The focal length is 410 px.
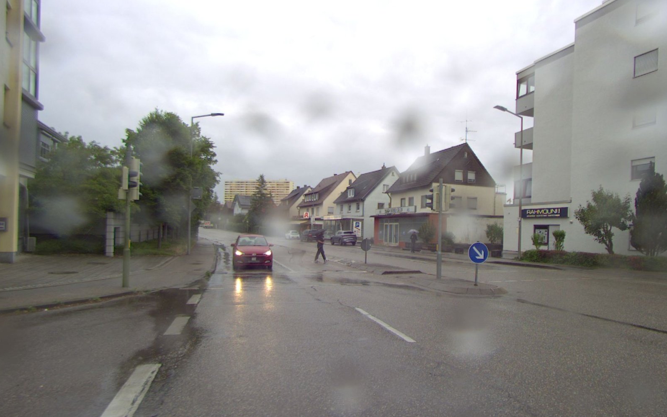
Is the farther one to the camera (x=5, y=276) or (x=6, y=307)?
(x=5, y=276)

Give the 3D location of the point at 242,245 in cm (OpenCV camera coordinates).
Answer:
(-399, 156, 1813)

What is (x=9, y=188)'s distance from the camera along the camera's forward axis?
1472cm

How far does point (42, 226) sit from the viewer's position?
70.6 ft

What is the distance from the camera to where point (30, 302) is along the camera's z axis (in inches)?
306

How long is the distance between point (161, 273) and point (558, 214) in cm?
2437

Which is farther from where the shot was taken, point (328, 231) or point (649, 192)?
point (328, 231)

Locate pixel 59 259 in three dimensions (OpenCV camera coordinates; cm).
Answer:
(-992, 180, 1507)

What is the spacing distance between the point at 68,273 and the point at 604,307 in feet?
44.9

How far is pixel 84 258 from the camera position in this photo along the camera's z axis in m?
16.4

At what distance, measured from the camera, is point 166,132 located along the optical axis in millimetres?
24965

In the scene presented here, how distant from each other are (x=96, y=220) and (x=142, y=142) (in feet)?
16.9

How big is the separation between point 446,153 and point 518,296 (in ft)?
113

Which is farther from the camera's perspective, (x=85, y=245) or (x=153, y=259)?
(x=85, y=245)

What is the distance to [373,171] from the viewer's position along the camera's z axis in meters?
63.6

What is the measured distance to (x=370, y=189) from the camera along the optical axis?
192 feet

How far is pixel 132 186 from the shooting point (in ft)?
36.9

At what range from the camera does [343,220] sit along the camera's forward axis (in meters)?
58.6

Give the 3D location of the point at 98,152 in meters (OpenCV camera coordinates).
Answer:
(-11.10, -2.54, 19.86)

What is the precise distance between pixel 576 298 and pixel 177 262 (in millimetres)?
14240

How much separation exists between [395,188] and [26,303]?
43646mm

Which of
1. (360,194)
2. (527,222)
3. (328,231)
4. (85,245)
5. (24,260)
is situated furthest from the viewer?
(328,231)

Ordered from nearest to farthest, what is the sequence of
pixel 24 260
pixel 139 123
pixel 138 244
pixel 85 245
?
pixel 24 260, pixel 85 245, pixel 138 244, pixel 139 123
